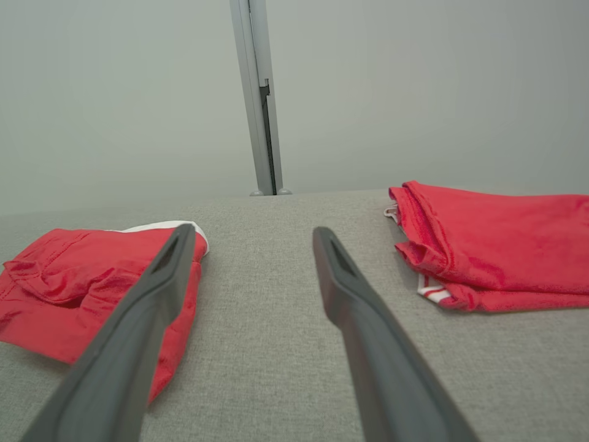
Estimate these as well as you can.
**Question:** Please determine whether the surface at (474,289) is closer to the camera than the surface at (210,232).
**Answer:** yes

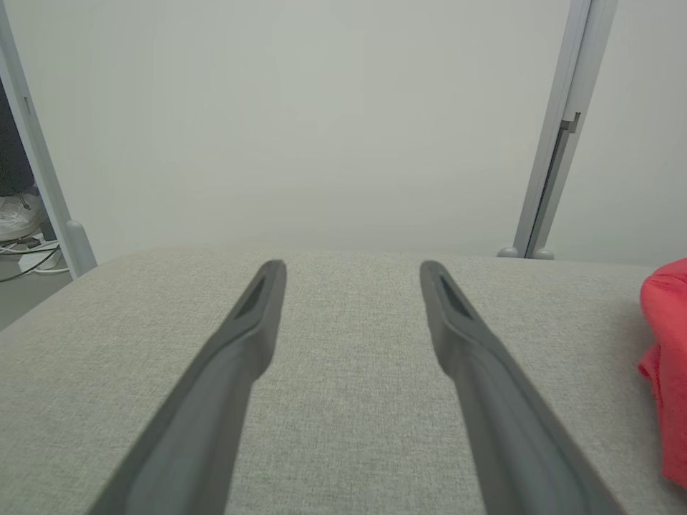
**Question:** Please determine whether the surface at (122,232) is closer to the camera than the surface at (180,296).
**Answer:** no

